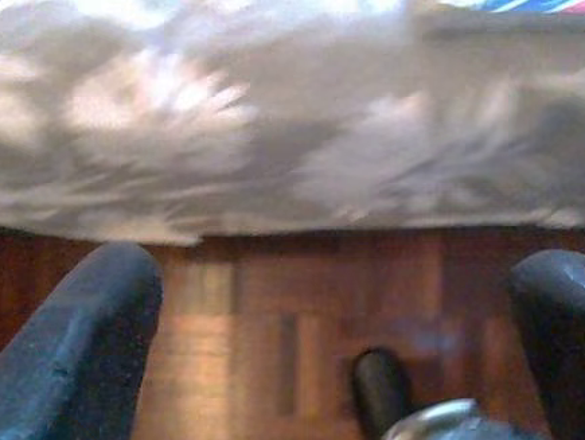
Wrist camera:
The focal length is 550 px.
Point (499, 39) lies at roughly 261 millimetres from the camera.
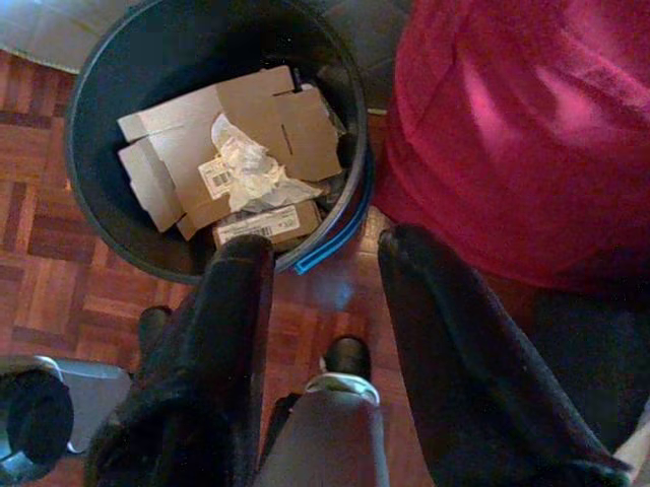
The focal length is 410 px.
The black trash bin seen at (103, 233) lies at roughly 390 millimetres from the camera.
